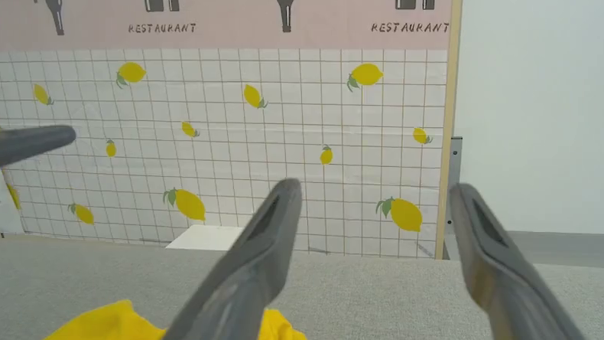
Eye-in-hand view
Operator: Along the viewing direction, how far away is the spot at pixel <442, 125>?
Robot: Around 33.1 in.
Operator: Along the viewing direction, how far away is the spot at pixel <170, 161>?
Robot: Around 41.8 in.
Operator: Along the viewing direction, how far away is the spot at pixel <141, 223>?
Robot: Around 45.4 in.
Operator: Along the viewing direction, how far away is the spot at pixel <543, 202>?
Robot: Around 39.7 in.
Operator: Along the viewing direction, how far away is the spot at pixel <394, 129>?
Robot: Around 34.4 in.
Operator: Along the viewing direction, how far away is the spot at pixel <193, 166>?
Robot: Around 41.3 in.
